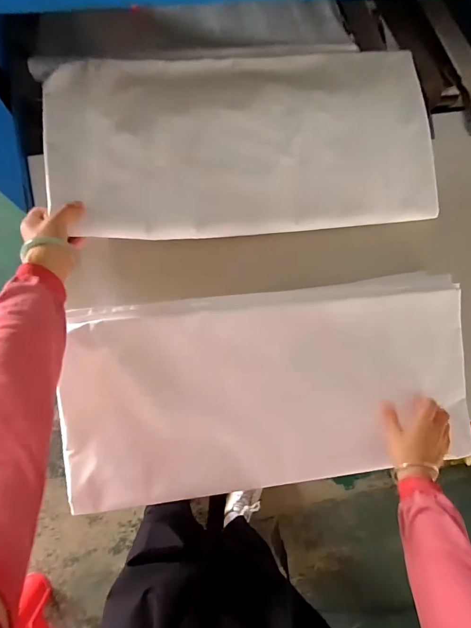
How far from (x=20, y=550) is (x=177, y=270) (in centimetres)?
47.0

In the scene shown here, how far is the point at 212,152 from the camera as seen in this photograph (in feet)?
1.946

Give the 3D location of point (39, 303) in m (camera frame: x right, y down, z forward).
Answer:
(-0.211, -0.011, 0.407)

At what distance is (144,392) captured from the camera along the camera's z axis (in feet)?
1.819

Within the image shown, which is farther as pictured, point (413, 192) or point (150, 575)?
point (413, 192)

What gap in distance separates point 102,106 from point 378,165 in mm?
445

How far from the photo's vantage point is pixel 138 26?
686 mm

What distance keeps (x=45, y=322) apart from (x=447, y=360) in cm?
57.7

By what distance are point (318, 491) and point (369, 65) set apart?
1162 millimetres

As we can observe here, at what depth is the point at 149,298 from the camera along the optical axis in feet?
2.163

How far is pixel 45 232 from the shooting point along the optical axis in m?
0.466

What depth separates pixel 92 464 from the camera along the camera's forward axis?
0.528 metres

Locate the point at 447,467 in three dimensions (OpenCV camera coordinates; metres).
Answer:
(0.738, 0.536, 1.311)

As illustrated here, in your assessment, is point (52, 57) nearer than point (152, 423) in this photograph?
No

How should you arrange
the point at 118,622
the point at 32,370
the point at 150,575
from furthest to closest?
1. the point at 150,575
2. the point at 118,622
3. the point at 32,370

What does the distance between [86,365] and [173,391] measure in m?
0.128

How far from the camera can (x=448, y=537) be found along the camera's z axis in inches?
16.72

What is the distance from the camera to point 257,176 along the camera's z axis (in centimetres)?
60.8

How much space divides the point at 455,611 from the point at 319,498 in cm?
92.2

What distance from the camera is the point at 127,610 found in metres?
0.486

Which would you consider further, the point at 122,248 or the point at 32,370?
the point at 122,248

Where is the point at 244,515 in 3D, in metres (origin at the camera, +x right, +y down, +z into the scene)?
(0.025, 0.589, 1.093)

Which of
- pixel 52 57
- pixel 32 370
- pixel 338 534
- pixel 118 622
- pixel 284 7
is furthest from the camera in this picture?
pixel 338 534
